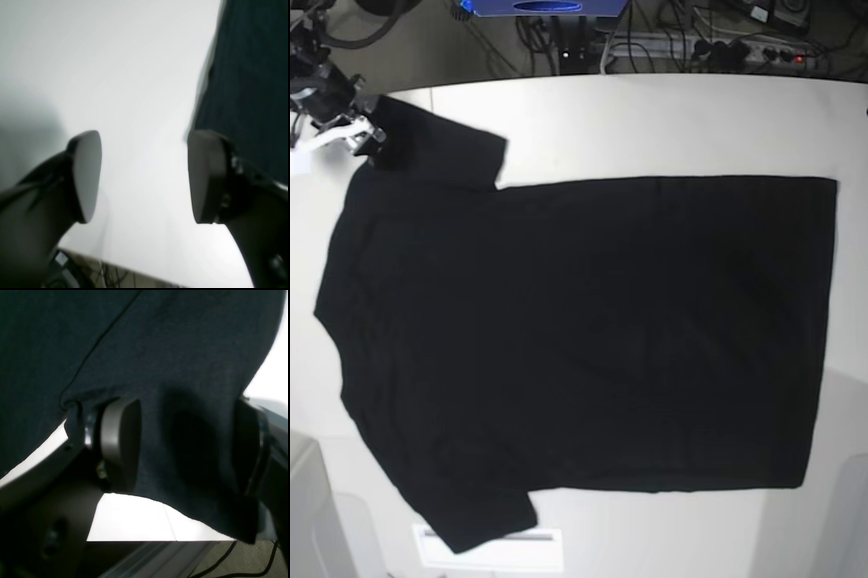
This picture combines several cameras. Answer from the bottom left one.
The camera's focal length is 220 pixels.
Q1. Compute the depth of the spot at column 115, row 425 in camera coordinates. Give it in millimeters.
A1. ~85 mm

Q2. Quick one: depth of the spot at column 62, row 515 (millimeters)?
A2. ~75 mm

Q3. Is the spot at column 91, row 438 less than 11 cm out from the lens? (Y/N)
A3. Y

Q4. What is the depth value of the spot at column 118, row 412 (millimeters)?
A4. ~86 mm

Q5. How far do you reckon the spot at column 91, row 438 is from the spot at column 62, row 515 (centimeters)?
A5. ~2.7 cm

